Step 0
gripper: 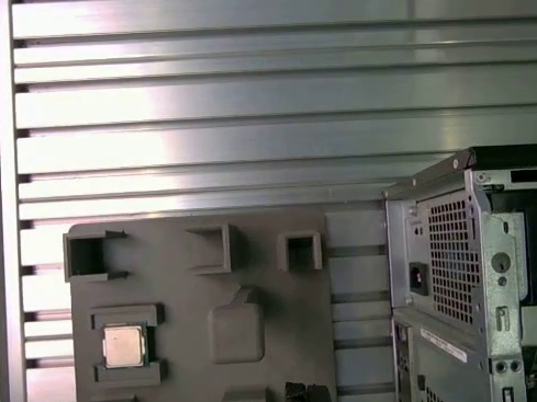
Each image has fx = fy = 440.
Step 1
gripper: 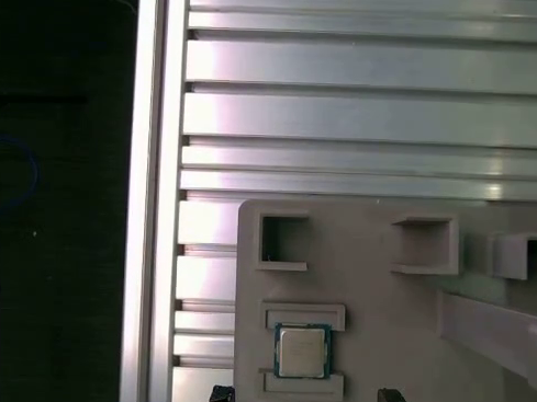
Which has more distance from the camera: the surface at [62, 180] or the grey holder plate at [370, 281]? the surface at [62, 180]
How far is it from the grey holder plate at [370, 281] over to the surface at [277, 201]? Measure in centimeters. 8.7 cm
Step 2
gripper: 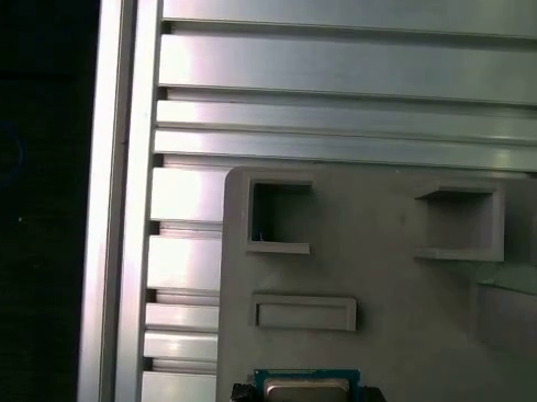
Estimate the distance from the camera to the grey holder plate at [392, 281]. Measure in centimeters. 24.1 cm
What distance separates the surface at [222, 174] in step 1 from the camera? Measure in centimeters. 32.0 cm
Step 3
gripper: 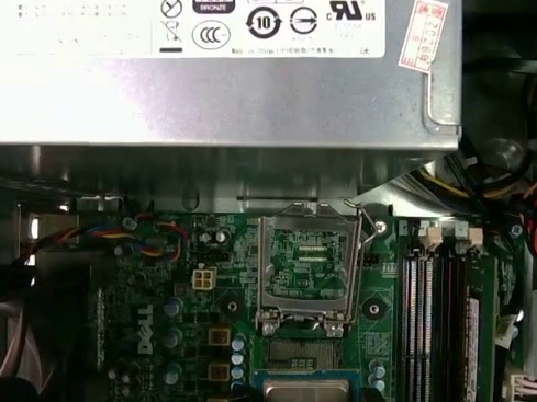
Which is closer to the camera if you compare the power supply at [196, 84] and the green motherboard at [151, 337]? the power supply
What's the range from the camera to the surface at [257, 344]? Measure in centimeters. 22.6 cm
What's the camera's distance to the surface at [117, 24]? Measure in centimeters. 9.3 cm
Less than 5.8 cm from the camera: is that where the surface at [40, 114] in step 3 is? no
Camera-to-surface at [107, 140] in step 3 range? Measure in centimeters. 9.2 cm
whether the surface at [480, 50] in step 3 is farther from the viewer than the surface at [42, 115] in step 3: yes
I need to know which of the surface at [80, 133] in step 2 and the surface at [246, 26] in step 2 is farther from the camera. the surface at [80, 133] in step 2
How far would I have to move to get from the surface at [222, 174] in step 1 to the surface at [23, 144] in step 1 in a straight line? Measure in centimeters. 111.6 cm
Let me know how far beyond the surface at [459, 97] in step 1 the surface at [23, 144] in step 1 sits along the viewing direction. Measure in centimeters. 90.4 cm
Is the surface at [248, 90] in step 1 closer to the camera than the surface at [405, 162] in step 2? no
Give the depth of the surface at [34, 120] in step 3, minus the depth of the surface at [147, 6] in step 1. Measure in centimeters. -24.2 cm
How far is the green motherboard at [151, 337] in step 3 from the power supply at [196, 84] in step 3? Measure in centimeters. 17.5 cm
